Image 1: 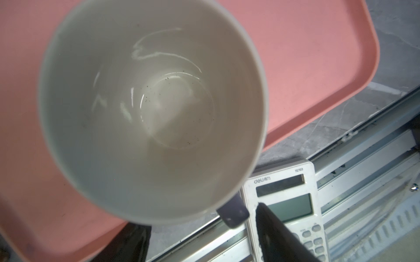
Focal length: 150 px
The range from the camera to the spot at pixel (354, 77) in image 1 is 15.2 cm.
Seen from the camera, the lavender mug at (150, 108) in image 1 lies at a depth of 13.0 cm.
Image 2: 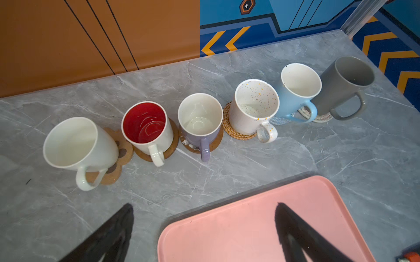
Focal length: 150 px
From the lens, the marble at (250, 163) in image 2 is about 34.4 cm away.
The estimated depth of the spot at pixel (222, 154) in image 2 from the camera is 35.1 cm.
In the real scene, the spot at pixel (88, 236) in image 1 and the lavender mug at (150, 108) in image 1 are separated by 13.6 cm, point to point.
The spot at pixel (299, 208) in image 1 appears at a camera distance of 15.2 cm.
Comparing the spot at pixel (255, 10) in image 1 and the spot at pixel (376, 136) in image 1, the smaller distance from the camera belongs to the spot at pixel (255, 10) in image 1.
